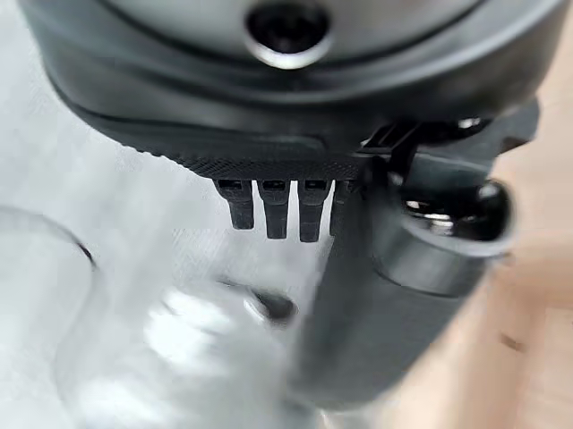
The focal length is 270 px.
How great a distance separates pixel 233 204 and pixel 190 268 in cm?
47.9

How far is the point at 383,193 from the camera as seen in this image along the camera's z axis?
0.061 metres

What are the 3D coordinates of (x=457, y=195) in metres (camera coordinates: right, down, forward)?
(0.035, -0.007, 0.061)

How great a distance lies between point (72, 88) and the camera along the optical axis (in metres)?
0.051

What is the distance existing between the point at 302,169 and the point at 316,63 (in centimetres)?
3.9

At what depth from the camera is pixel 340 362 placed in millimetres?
89

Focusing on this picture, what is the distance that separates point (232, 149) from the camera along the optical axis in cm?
6.3

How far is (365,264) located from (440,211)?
22mm

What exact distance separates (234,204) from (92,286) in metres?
0.546

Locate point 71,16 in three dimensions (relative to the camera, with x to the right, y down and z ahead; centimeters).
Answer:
(-3.6, -3.3, 4.2)

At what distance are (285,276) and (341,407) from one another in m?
0.517

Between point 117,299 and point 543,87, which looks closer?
point 543,87

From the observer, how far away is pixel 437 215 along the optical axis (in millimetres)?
63

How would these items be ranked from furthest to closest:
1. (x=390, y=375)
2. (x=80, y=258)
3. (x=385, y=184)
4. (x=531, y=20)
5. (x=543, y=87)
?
(x=80, y=258)
(x=543, y=87)
(x=390, y=375)
(x=385, y=184)
(x=531, y=20)

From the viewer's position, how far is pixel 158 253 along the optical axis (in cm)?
56.3

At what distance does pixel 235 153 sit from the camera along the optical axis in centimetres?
6.5

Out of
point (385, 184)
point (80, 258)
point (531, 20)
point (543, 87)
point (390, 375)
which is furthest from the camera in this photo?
point (80, 258)

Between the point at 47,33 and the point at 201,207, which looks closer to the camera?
the point at 47,33

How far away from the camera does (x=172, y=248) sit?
0.569 m

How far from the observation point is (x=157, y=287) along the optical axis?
554 millimetres

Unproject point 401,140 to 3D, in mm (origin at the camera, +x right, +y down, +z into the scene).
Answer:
(23, -19, 60)

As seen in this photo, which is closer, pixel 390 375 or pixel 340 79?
pixel 340 79

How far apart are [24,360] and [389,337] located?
71.4cm
